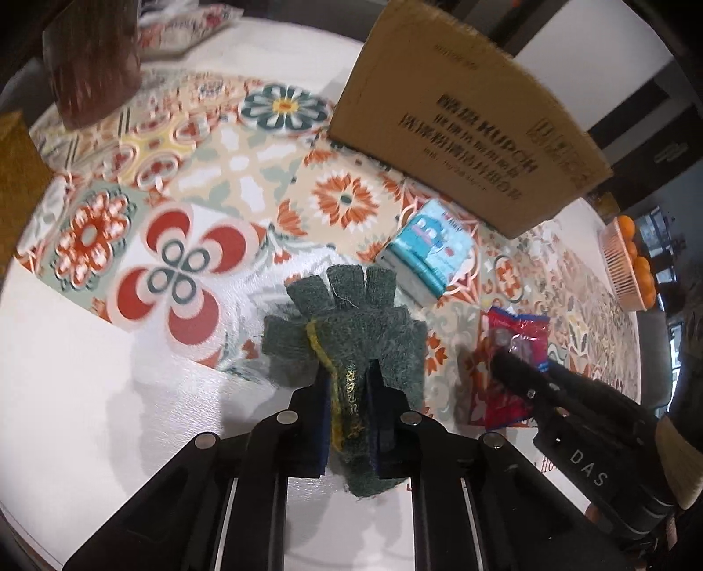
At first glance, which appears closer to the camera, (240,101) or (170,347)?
(170,347)

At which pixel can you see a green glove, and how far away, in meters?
[347, 334], 0.108 meters

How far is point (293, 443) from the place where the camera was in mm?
72

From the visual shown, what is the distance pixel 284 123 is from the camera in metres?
0.214

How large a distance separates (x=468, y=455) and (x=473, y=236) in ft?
0.751

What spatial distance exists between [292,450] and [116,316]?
148 mm

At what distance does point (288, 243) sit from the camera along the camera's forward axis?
179 millimetres

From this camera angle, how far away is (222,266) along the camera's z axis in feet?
0.524

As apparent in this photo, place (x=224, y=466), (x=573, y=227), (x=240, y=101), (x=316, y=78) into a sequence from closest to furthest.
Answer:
(x=224, y=466)
(x=240, y=101)
(x=316, y=78)
(x=573, y=227)

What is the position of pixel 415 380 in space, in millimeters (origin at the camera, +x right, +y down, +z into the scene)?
(40, 48, 151)

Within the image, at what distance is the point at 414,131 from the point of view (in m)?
0.187

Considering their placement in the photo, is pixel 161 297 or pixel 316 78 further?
pixel 316 78

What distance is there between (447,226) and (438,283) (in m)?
0.051

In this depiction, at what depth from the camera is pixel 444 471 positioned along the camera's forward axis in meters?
0.055

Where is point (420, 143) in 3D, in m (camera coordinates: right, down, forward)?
(0.061, -0.132, 0.196)

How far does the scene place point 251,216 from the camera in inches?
6.94

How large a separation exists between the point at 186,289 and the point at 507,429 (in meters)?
0.281

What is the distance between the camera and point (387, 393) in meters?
0.093
